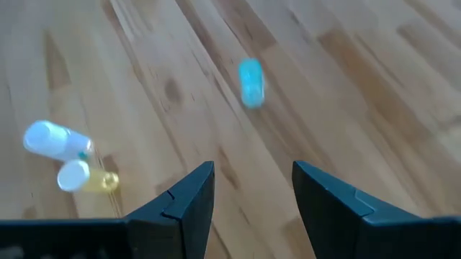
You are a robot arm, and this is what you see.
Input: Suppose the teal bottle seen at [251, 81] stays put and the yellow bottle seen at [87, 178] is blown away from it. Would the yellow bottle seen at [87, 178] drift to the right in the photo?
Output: no
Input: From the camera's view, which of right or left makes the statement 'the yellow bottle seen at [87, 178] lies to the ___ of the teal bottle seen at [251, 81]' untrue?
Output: right
